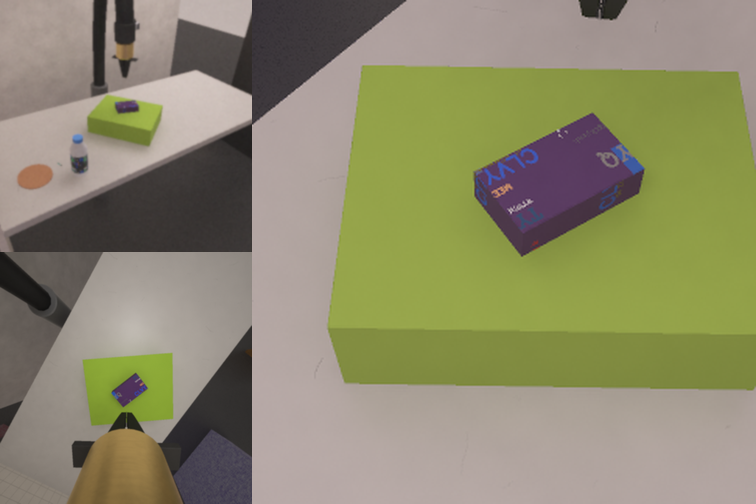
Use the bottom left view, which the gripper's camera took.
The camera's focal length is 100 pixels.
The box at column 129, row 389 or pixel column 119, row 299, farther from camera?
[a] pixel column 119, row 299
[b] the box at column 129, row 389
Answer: a
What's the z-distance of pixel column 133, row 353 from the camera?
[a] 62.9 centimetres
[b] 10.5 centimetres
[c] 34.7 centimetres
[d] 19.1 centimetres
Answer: c
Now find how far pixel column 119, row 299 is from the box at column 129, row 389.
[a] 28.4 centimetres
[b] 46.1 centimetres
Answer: a
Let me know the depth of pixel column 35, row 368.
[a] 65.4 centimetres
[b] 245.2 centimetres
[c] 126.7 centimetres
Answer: a
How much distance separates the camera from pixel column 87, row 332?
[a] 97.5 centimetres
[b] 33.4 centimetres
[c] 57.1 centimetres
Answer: b
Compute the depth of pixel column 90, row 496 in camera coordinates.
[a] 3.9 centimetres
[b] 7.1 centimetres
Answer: a
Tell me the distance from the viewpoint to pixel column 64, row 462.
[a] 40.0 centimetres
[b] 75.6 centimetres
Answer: a
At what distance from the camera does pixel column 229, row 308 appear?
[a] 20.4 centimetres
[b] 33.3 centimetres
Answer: b
